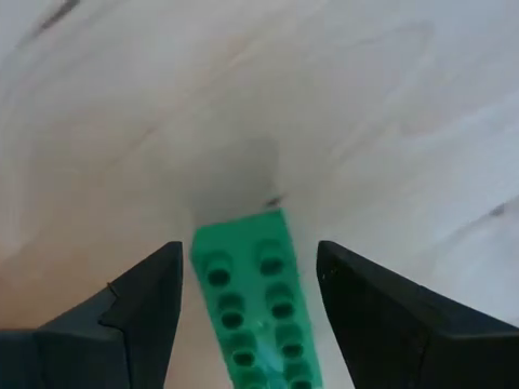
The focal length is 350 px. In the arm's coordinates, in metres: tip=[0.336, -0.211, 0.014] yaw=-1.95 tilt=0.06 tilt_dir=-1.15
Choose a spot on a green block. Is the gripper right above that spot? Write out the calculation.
Green block: pixel (255, 292)
Where the gripper would land: (231, 207)
Gap right in the picture: about 0.007 m
Gap up in the picture: about -0.023 m
Picture right, in the arm's axes = (cos(yaw), sin(yaw)) = (cos(-1.95), sin(-1.95)) = (-0.370, -0.929)
Picture up, in the arm's axes = (-sin(yaw), cos(yaw)) = (0.929, -0.370)
Move = gap right * picture right + gap up * picture up = 0.007 * (-0.370, -0.929) + (-0.023) * (0.929, -0.370) = (-0.024, 0.002) m
Target = tip + move = (0.336, -0.211) + (-0.024, 0.002) = (0.312, -0.209) m
Distance to move = sqrt((-0.024)^2 + 0.002^2) = 0.024 m
Lined up (within 0.02 m)? 0.024 >= 0.02, so no
